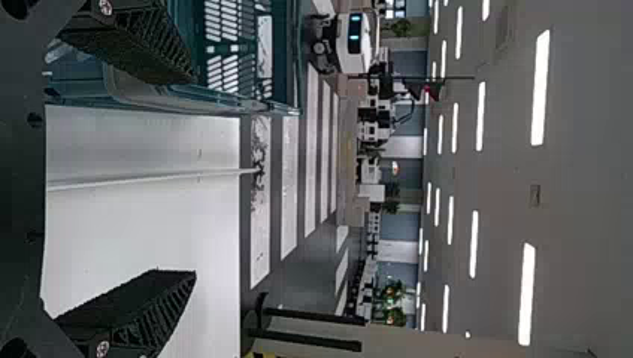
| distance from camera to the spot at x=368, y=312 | 353.3 inches |
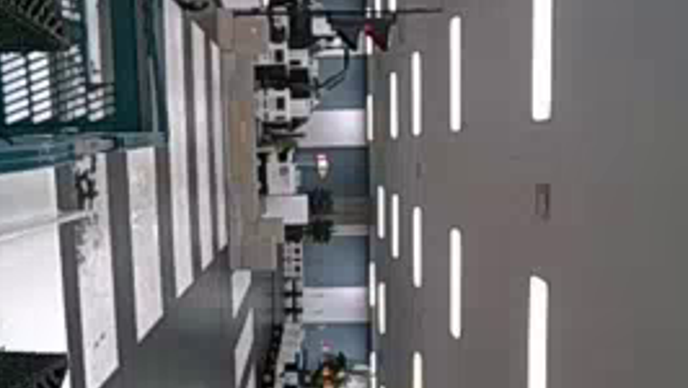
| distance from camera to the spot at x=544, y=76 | 164.1 inches |
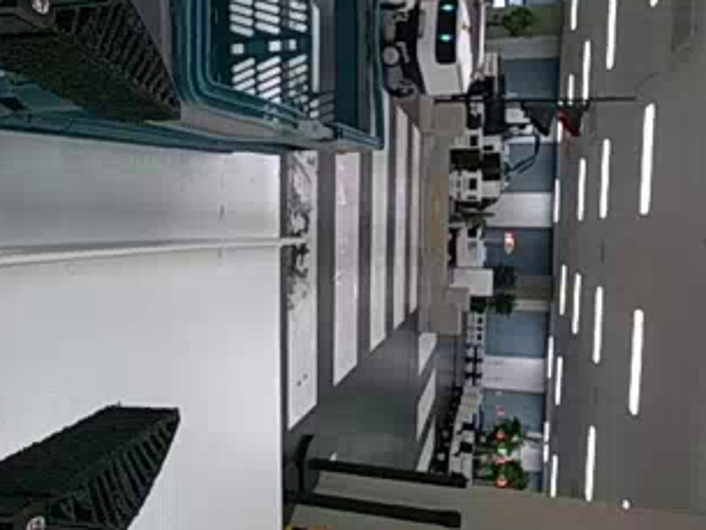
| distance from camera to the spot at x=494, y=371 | 563.1 inches |
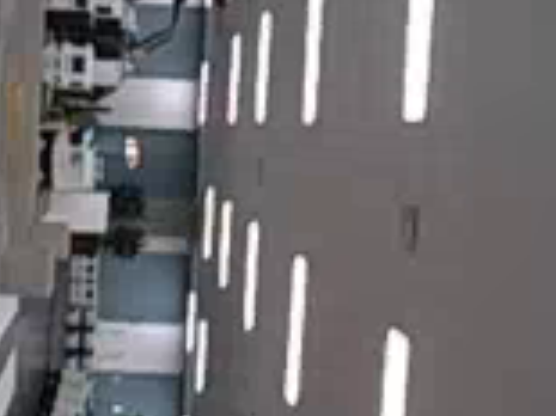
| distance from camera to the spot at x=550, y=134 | 120.0 inches |
